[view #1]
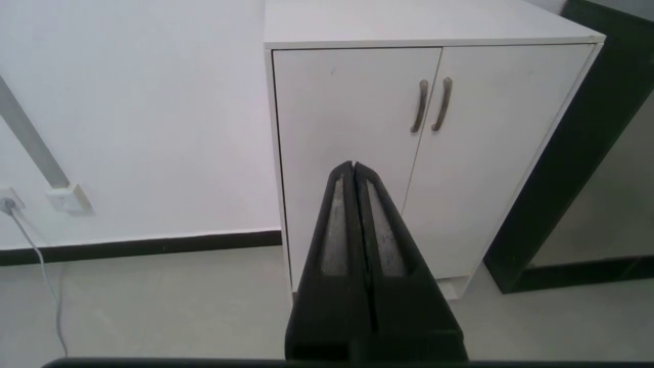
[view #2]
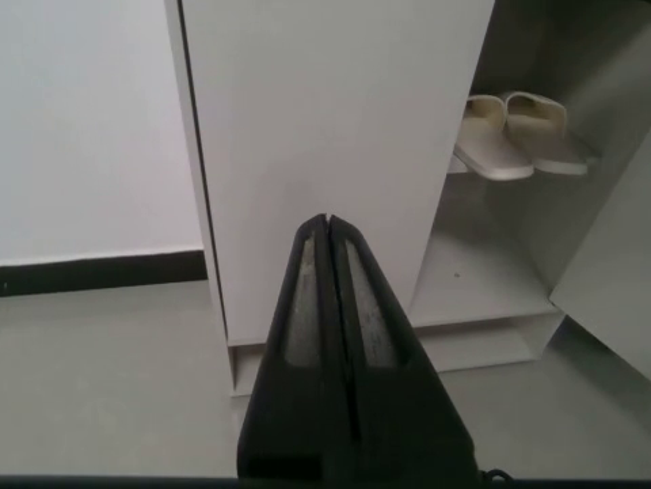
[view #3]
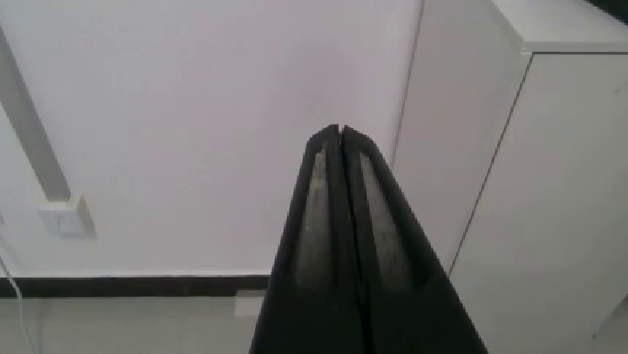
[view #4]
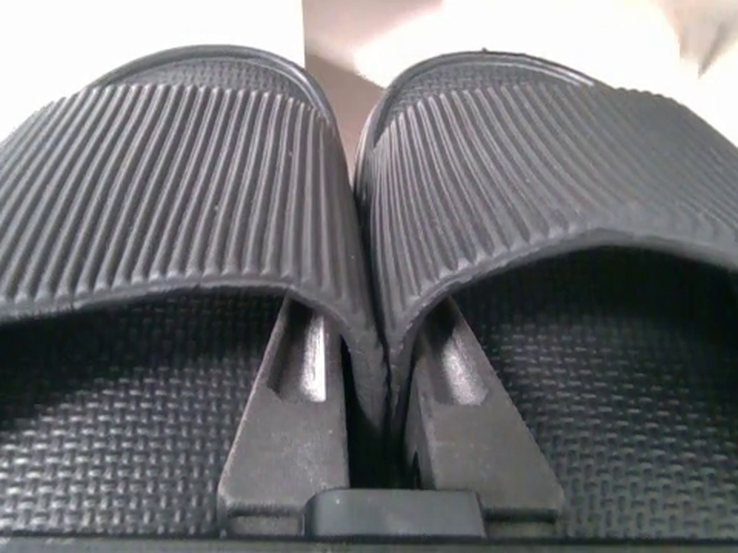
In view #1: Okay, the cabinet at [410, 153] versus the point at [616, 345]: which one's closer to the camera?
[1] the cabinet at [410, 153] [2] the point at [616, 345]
[1]
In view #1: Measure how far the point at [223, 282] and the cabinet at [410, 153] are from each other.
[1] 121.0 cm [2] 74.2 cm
[2]
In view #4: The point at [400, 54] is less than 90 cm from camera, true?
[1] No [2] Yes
[2]
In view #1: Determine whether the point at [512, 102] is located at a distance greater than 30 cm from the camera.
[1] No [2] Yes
[2]
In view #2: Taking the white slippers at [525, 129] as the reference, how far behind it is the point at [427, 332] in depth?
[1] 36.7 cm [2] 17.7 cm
[2]
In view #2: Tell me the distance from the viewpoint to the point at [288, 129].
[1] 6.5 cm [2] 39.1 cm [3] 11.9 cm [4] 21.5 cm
[2]
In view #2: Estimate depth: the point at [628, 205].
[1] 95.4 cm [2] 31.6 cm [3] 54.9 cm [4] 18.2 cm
[3]
